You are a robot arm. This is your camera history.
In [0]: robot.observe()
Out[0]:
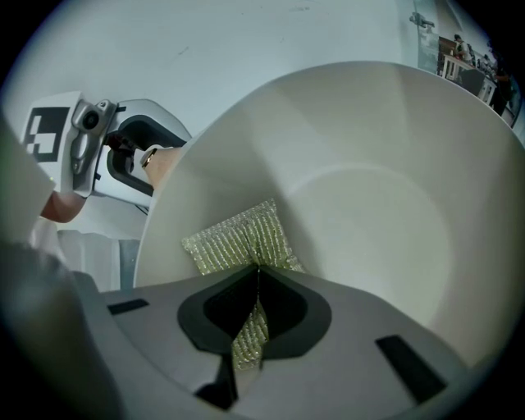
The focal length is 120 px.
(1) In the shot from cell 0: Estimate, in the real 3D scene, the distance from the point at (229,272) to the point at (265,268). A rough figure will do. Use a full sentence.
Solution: Taking depth into account, the point at (229,272) and the point at (265,268) are 0.03 m apart.
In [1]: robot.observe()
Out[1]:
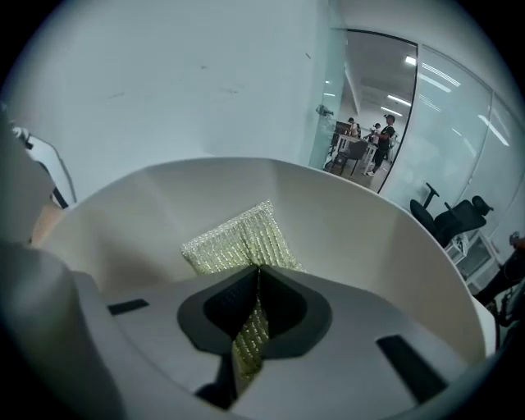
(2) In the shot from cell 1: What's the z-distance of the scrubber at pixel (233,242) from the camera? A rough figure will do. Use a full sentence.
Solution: The distance from the camera to the scrubber at pixel (233,242) is 0.12 m.
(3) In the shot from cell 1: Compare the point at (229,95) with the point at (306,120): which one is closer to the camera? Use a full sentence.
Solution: Of the point at (229,95) and the point at (306,120), the lower depth value goes to the point at (229,95).
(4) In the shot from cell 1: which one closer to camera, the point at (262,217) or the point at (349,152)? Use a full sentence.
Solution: Of the point at (262,217) and the point at (349,152), the lower depth value goes to the point at (262,217).
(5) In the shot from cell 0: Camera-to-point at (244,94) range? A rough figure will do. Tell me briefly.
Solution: The camera depth at the point at (244,94) is 0.31 m.
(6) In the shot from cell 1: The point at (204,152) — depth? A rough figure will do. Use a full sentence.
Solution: The estimated depth of the point at (204,152) from the camera is 0.45 m.
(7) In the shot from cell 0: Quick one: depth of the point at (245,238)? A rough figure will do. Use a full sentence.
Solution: The range from the camera to the point at (245,238) is 0.12 m.
